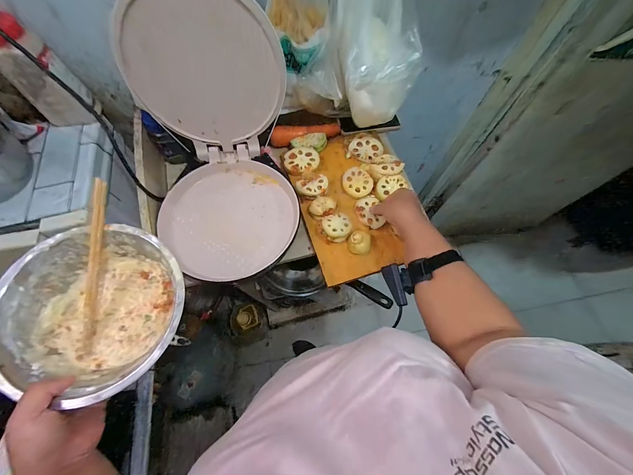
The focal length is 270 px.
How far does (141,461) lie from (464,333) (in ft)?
2.229

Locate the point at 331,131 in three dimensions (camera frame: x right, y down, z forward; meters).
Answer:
(0.039, -0.271, 0.679)

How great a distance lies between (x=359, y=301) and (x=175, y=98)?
1.175 meters

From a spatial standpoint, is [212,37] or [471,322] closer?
[471,322]

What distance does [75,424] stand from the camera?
293 mm

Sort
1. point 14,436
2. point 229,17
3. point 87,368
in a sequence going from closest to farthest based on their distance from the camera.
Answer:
point 14,436 → point 87,368 → point 229,17

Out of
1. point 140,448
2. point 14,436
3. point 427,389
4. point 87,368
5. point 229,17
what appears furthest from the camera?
point 140,448

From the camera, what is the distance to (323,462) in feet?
0.713

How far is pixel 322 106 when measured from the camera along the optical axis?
0.618 meters

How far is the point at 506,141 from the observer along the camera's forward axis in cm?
89.7

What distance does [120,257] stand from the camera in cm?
39.0

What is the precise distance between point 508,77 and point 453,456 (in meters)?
0.912

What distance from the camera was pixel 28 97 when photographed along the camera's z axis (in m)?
0.508

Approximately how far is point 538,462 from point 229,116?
1.984ft

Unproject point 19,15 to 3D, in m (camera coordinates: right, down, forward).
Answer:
(-0.498, -0.372, 0.446)

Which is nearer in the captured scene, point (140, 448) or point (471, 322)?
point (471, 322)

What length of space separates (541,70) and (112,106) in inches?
42.33

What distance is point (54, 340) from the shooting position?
0.343 meters

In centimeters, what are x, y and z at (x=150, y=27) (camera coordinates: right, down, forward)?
(-25.7, -32.5, 41.1)

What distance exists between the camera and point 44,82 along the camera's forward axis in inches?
19.36

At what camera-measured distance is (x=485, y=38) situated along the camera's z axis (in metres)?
0.665

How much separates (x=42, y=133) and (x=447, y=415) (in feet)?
2.770
